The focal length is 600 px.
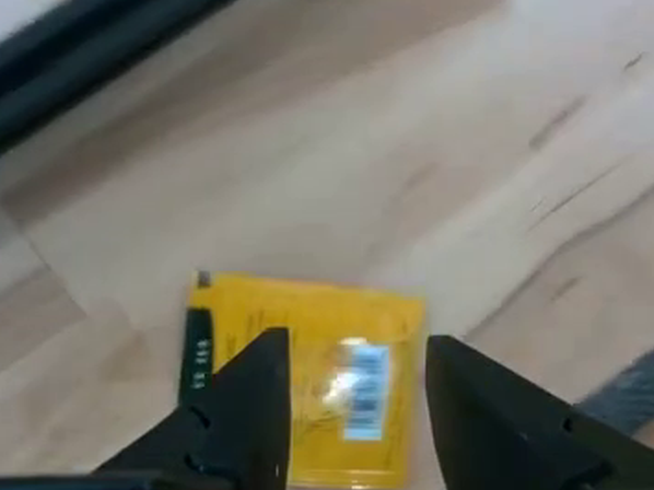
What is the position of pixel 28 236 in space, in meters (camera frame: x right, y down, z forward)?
(-0.090, -0.002, 0.176)

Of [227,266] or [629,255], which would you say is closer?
[227,266]

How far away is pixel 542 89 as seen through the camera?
0.203 metres

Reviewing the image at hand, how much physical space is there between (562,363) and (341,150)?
10.6 cm

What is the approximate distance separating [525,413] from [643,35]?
18.4 cm

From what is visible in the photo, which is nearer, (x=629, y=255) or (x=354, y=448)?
(x=354, y=448)

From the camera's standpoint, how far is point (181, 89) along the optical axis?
0.599ft

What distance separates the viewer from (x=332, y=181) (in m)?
0.192

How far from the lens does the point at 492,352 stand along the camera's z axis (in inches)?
7.98

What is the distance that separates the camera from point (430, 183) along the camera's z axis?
197 millimetres

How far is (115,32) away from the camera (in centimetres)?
16.7

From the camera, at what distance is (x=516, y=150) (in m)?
0.202

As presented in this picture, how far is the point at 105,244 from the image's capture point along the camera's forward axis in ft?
0.591

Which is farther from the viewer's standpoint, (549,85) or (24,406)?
(549,85)

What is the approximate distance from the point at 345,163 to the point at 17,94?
3.83 inches

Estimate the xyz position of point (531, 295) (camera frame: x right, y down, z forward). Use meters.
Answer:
(0.070, 0.017, 0.204)

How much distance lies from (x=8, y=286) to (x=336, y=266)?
0.100m

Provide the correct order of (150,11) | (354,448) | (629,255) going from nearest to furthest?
(150,11) → (354,448) → (629,255)

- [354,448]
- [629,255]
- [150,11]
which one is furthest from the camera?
[629,255]

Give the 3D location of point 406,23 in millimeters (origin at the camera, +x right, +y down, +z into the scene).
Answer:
(25, -72, 194)

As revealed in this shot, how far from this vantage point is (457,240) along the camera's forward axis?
7.85 inches

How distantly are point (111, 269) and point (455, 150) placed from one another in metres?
0.116

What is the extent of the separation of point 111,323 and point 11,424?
1.67 inches
